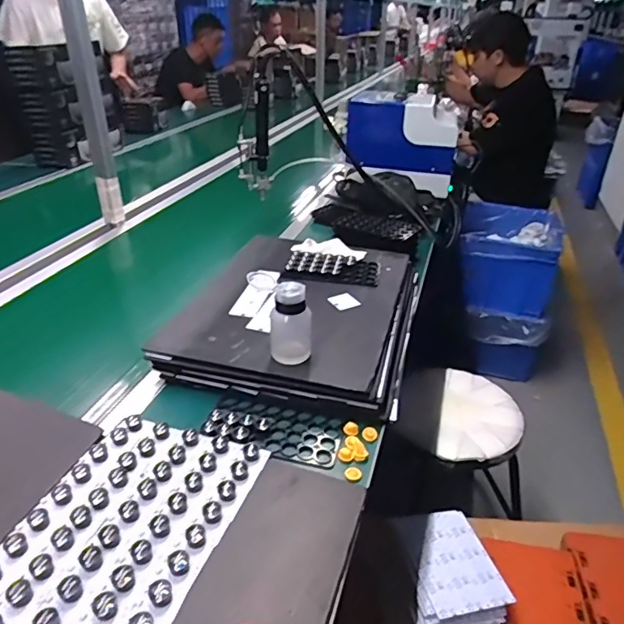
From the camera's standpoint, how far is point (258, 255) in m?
1.065

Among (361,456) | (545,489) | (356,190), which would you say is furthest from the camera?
(545,489)

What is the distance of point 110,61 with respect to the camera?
7.019 feet

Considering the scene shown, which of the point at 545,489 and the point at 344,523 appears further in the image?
the point at 545,489

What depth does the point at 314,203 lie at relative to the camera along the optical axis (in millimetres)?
1599

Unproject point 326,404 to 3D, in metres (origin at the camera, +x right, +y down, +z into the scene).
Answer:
(0.021, 0.135, 0.739)

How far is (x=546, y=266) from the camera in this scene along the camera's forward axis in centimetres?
161.8

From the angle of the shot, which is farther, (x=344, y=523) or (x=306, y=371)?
(x=306, y=371)

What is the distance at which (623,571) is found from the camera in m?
0.866

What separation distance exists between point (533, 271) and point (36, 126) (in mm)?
1686

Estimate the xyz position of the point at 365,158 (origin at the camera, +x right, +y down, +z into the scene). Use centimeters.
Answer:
(16.3, -46.4, 152.8)

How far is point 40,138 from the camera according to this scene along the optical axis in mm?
1673

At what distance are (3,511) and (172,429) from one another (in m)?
0.248

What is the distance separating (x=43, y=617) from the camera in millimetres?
473

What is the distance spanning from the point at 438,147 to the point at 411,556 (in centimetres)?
104.4

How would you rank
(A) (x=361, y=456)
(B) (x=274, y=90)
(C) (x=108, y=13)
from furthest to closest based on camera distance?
1. (B) (x=274, y=90)
2. (C) (x=108, y=13)
3. (A) (x=361, y=456)

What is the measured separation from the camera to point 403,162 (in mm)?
1482

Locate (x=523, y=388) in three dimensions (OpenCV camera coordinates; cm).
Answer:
(75.4, 27.2, 180.1)

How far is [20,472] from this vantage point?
0.705m

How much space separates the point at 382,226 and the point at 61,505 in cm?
82.2

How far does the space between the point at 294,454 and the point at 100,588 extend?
26.8cm

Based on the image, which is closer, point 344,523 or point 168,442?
point 344,523

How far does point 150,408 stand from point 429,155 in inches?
41.76
